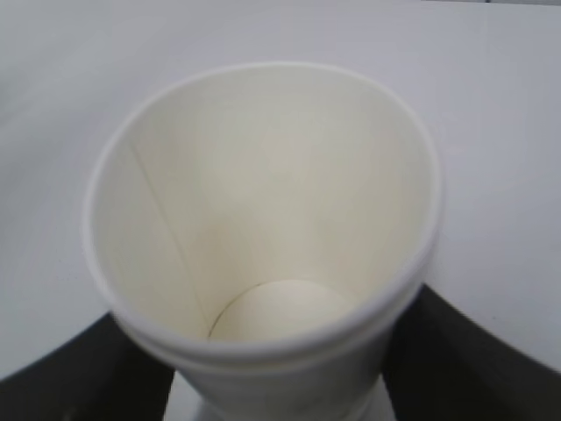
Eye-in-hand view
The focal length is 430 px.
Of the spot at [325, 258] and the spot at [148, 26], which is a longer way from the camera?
the spot at [148, 26]
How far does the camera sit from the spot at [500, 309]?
about 0.149 meters
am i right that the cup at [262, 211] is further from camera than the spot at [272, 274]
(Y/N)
N
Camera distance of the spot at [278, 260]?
about 0.155 meters
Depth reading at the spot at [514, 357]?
about 0.073 meters
